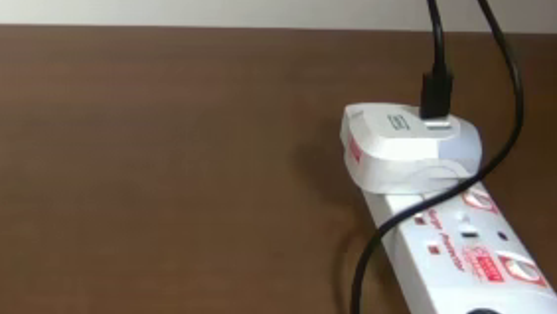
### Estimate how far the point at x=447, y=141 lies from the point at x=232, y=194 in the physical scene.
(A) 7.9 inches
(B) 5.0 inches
(B)

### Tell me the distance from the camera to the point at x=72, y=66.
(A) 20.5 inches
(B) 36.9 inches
(A)

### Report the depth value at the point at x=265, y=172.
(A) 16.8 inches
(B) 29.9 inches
(A)

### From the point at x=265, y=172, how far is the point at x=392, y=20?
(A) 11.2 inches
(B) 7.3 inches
(A)

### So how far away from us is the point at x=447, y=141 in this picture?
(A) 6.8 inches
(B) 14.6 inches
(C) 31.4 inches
(B)

